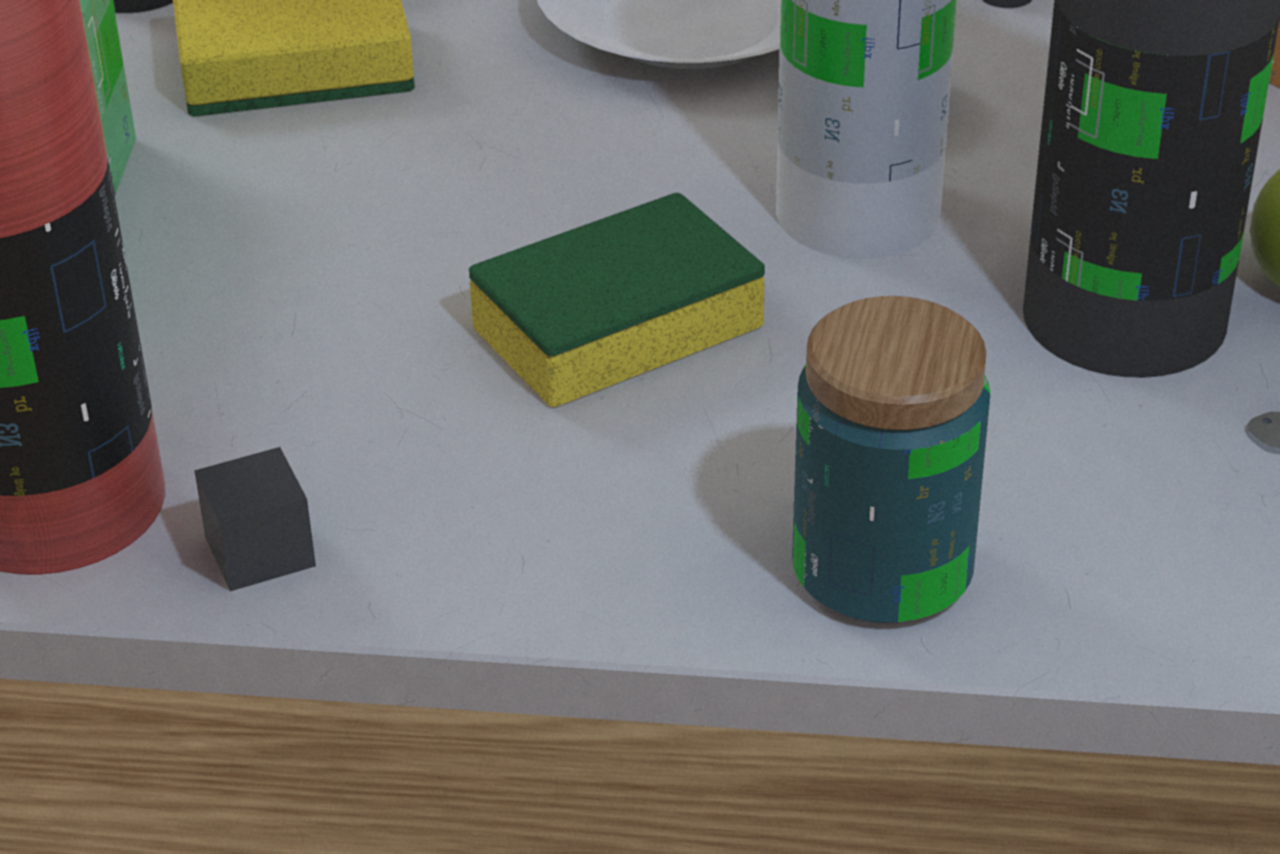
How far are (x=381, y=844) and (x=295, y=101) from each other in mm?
967

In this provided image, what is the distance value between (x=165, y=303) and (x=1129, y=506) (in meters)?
0.429

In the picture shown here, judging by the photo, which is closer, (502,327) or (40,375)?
(40,375)

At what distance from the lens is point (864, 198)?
108.3 cm

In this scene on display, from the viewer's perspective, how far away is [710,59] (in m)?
1.198

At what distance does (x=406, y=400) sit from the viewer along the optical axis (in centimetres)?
102.6

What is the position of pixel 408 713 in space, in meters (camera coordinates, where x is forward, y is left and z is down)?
(2.151, 0.204, 0.252)

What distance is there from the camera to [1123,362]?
1.027 meters

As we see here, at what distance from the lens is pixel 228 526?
0.916m

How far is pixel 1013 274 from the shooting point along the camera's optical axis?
3.580 ft

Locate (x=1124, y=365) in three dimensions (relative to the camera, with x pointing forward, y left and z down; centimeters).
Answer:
(102.8, -20.4, -2.6)

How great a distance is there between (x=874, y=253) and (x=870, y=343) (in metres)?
0.236

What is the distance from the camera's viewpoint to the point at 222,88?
1.199m

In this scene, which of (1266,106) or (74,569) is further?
(1266,106)

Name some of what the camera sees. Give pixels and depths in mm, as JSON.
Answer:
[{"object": "jar", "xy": [889, 458], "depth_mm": 859}, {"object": "sponge", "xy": [290, 52], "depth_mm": 1194}]

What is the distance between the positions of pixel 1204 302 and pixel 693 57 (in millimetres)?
332

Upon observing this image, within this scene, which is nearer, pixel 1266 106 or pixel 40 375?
pixel 40 375

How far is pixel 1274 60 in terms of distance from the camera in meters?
1.207
